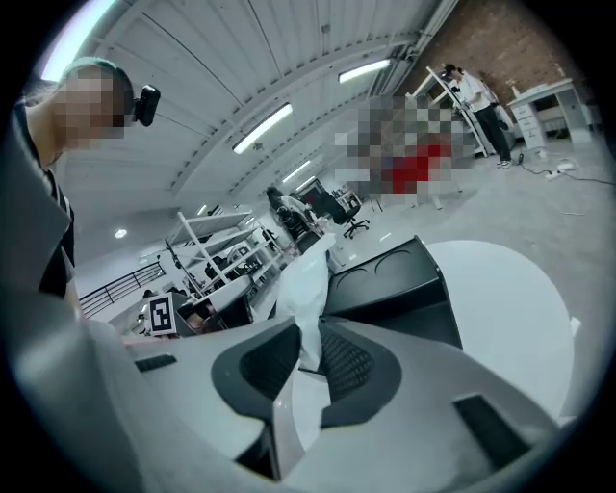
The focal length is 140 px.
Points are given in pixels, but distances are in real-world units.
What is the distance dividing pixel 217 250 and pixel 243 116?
7.472 ft

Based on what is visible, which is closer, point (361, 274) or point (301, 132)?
point (361, 274)

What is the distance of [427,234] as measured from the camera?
1.419 m

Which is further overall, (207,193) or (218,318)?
(207,193)

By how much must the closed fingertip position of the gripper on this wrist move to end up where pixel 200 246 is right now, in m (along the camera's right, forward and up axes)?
(-1.351, 1.507, -0.024)

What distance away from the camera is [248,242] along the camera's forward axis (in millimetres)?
3656

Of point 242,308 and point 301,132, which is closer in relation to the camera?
point 242,308

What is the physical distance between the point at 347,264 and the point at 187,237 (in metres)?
2.623

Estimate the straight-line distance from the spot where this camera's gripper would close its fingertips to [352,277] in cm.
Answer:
26.9

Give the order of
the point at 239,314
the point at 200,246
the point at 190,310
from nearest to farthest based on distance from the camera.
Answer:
the point at 190,310 → the point at 239,314 → the point at 200,246

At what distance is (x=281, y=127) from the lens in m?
2.784

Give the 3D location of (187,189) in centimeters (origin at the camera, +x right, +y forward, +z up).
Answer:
(-254.3, 246.8, 110.3)

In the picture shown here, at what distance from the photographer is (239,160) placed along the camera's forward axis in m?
2.946

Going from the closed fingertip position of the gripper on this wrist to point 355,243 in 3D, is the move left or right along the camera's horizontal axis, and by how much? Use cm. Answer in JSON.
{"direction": "right", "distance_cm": 94.0}

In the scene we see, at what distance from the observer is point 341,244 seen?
10.331 ft

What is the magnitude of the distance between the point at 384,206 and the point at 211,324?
4.018 meters

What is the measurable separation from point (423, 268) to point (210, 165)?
11.341ft

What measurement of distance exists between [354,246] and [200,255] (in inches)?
98.22

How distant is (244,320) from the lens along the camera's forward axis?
227 millimetres

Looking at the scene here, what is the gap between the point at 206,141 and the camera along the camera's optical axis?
1.806 metres

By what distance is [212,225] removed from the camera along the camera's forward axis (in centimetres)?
239.8

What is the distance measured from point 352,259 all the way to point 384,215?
4.820 ft

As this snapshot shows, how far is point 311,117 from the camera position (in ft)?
9.952

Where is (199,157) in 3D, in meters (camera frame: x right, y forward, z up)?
(-1.777, 1.882, 1.389)

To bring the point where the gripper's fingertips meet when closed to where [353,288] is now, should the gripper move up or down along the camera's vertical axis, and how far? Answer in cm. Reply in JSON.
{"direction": "down", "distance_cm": 5.4}

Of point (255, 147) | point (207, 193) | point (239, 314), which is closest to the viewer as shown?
point (239, 314)

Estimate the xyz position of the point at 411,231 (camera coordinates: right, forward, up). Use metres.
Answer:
(1.421, 1.716, 0.128)
